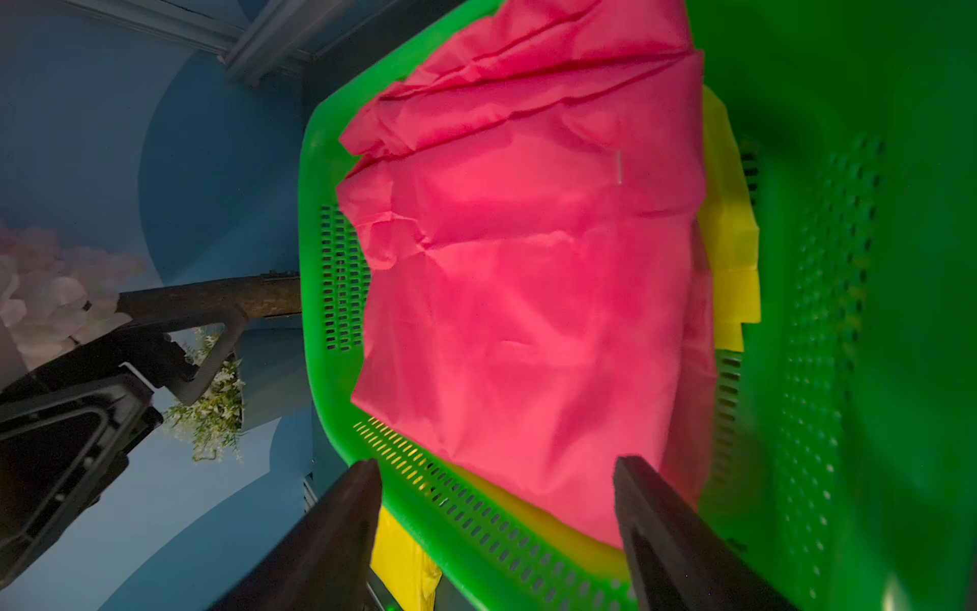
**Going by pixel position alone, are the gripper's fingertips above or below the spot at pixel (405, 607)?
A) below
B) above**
B

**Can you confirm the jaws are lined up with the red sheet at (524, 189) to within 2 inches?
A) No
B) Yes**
A

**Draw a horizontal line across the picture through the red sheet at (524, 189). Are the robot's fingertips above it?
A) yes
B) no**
B

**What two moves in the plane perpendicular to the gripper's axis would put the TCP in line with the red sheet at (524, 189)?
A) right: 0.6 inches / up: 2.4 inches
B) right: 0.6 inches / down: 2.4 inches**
A

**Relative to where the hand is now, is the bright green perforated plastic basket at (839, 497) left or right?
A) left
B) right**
B

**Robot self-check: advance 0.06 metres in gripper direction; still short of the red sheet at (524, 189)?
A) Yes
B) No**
A

